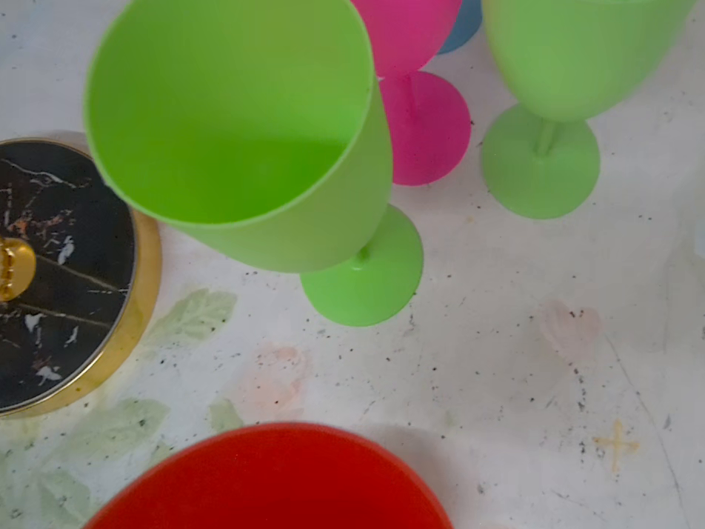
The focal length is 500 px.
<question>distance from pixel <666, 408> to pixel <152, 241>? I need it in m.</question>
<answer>0.317 m</answer>
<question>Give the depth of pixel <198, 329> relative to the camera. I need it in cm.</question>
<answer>32.4 cm</answer>
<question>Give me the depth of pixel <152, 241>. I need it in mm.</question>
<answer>337 mm</answer>
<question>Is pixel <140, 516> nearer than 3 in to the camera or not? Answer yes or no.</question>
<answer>no</answer>
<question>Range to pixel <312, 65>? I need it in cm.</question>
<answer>19.6 cm</answer>
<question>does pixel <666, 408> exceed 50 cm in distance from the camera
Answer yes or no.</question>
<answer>no</answer>
